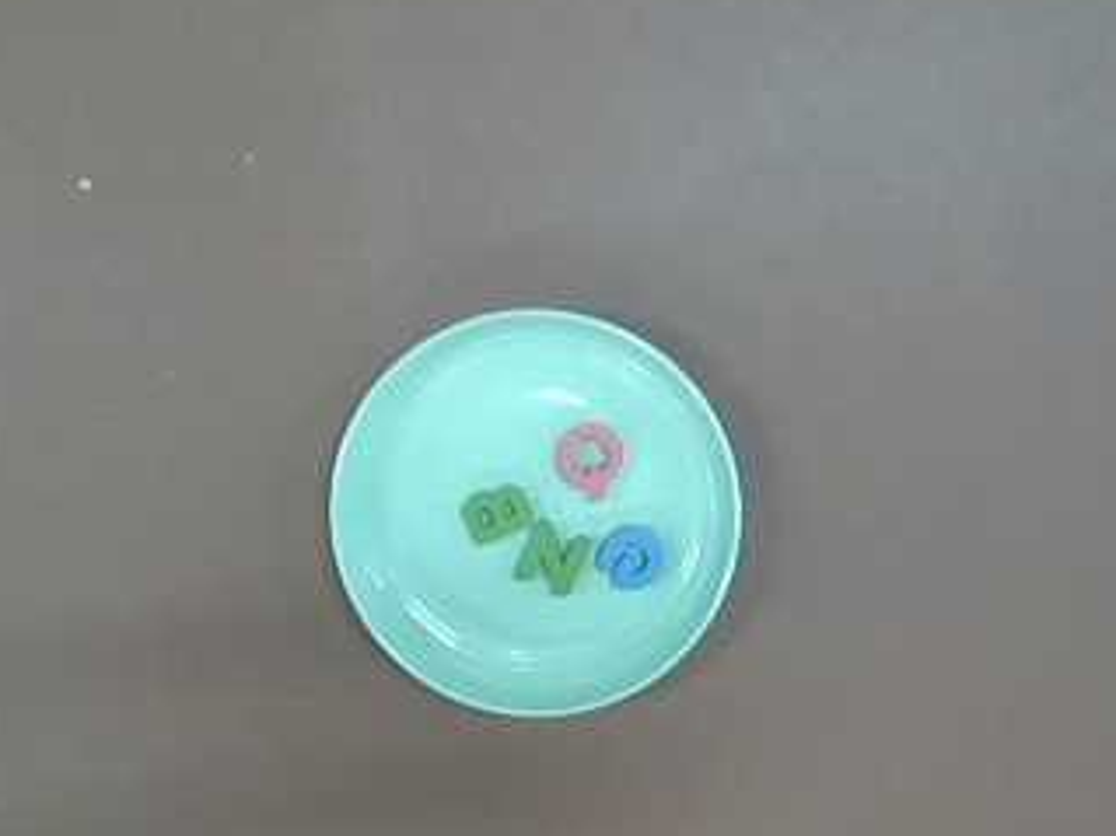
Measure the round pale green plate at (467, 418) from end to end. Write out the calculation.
Actual span ≈ 19.9 cm
Opposite edges: (390, 368), (680, 657)
Apparent span = √((680 − 390)² + (657 − 368)²) = 409 px
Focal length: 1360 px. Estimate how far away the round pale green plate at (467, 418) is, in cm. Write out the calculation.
Distance from the camera = focal length × actual span ÷ apparent span = 1360 × 19.9 ÷ 409 = 66.2 cm
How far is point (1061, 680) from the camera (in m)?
0.69
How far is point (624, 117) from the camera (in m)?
0.64
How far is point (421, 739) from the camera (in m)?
0.70
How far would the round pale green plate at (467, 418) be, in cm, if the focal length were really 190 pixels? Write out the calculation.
Distance from the camera = focal length × actual span ÷ apparent span = 190 × 19.9 ÷ 409 = 9.2 cm
